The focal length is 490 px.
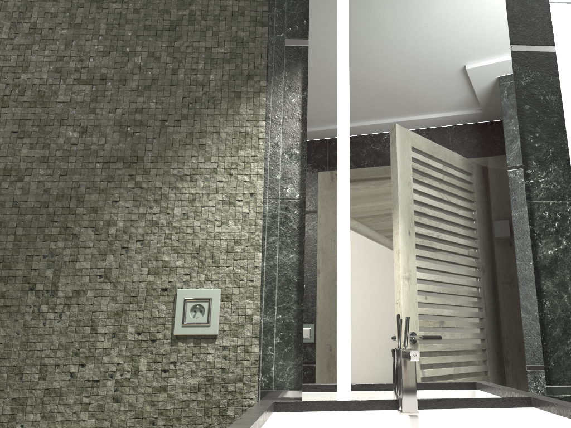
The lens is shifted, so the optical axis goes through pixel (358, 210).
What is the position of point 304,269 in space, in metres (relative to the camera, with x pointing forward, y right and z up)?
(1.41, -0.16, -0.17)

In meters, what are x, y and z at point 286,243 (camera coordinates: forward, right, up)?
(1.47, -0.22, -0.10)

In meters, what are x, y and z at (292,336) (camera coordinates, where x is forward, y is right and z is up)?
(1.40, -0.19, -0.36)

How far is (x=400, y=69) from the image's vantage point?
5.23 feet

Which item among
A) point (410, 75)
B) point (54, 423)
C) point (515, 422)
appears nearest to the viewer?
point (515, 422)

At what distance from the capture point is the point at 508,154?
60.6 inches

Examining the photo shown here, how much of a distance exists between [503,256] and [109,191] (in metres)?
1.20

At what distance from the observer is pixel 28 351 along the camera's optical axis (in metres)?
1.34

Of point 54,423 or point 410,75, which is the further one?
point 410,75

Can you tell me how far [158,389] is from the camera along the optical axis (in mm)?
1336

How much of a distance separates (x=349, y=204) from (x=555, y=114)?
77 cm

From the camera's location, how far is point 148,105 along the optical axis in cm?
156

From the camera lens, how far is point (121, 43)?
1.61m

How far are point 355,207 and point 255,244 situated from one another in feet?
1.05

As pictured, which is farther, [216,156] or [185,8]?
[185,8]

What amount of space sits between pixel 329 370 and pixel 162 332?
0.49 m

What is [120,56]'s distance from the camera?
159 centimetres

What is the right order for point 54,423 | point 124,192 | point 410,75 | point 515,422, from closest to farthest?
point 515,422
point 54,423
point 124,192
point 410,75

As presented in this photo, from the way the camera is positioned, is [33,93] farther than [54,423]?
Yes

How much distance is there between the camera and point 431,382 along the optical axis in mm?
1344

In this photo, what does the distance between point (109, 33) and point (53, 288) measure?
0.84 m

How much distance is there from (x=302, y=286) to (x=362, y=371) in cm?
30

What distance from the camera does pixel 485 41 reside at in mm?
1642
